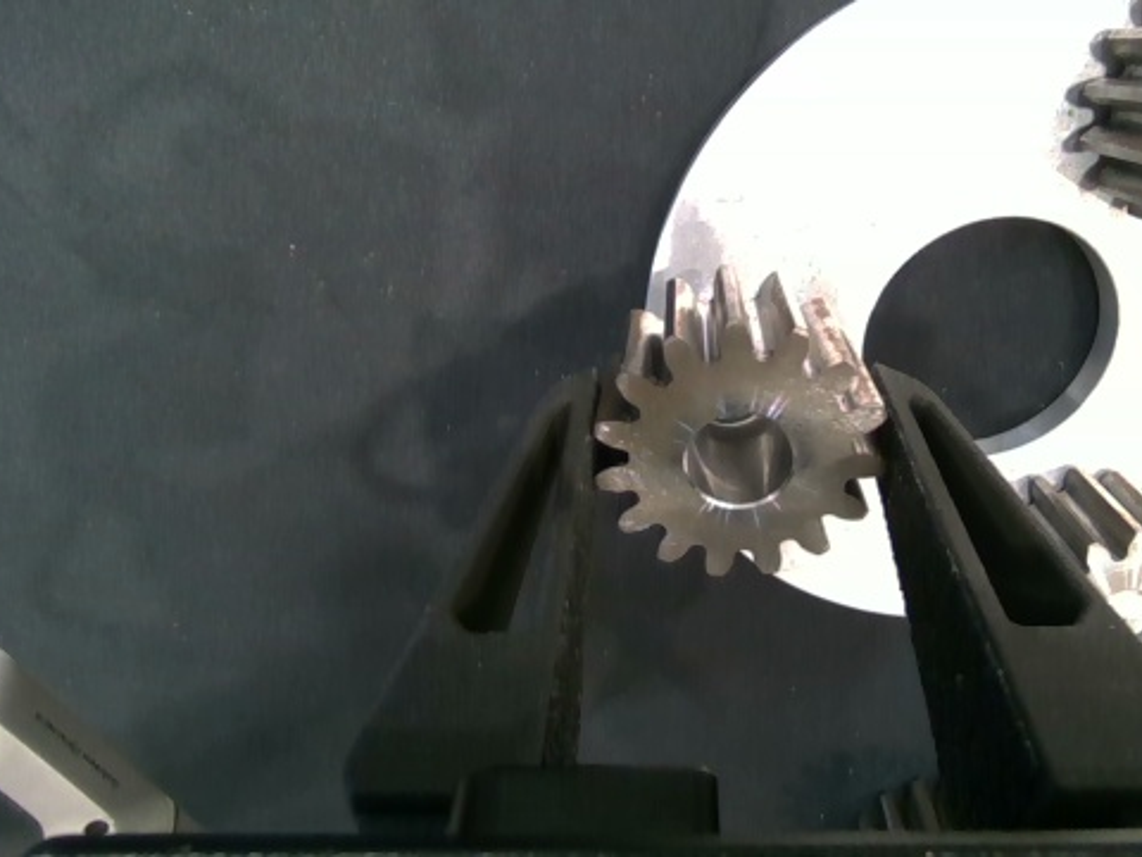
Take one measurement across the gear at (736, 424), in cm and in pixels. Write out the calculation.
Real size ~ 3.8 cm
Endpoints: (618, 385), (880, 472)
Size in the image = sqrt((880 - 618)**2 + (472 - 385)**2) = 276 px
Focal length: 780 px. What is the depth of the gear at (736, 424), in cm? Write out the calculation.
Distance = focal length * real size / size in the image = 780 * 3.8 / 276 = 10.7 cm
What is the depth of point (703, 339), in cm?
10.5
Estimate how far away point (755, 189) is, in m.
0.142
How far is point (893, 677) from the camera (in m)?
0.201
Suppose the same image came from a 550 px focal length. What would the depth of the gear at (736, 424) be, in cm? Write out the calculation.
Distance = focal length * real size / size in the image = 550 * 3.8 / 276 = 7.6 cm
